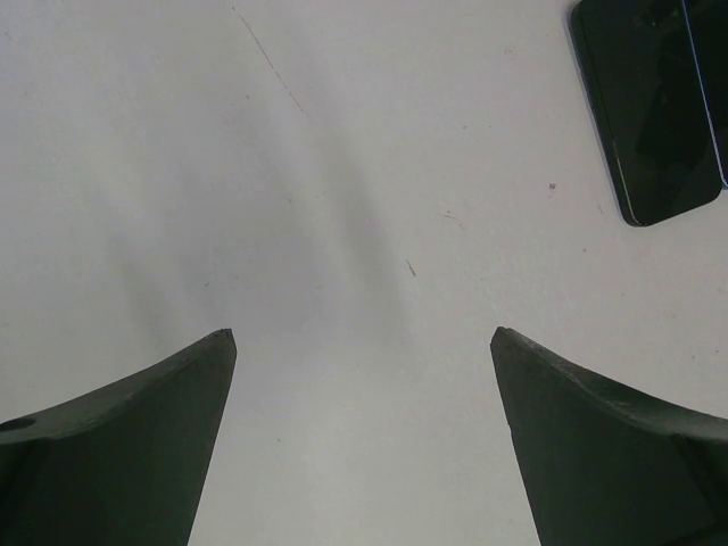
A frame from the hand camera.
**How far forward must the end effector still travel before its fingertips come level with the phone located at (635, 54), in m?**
about 0.199 m

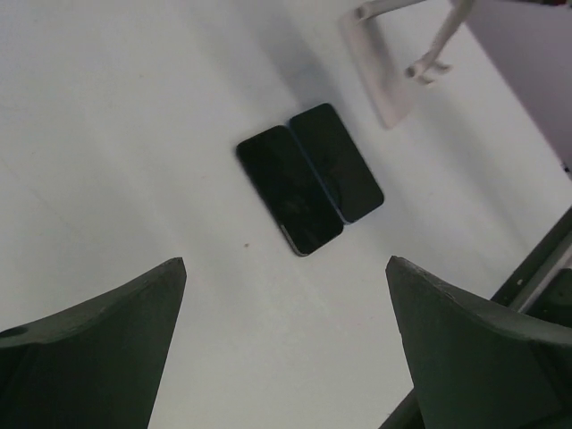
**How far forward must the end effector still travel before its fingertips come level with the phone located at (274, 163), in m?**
about 0.221 m

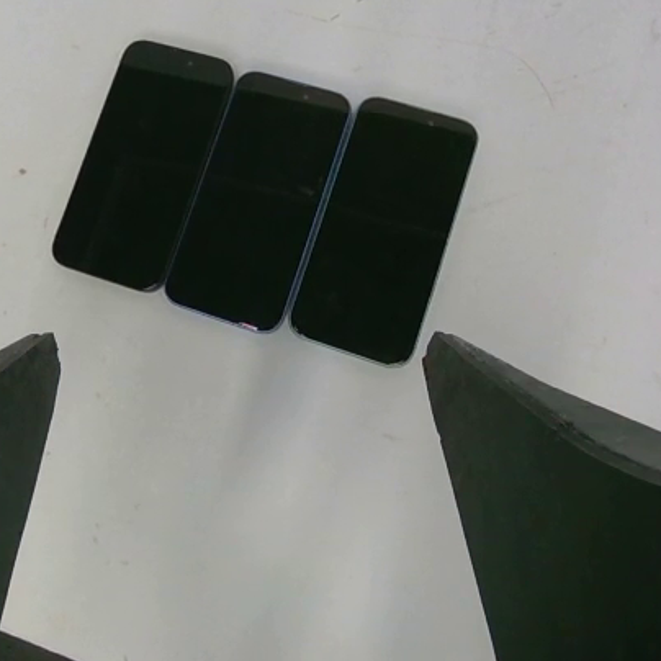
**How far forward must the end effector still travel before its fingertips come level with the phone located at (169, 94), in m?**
about 0.246 m

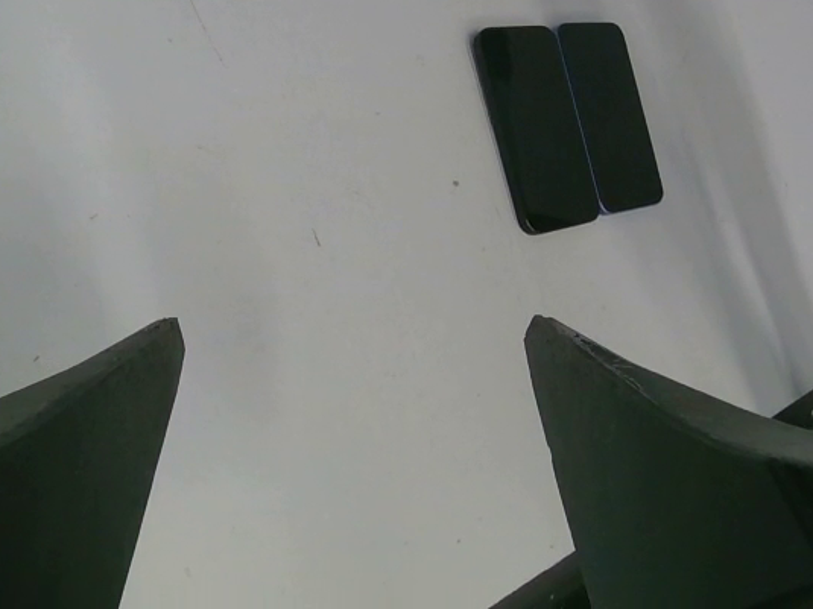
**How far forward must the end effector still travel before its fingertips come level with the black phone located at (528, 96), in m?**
about 0.264 m

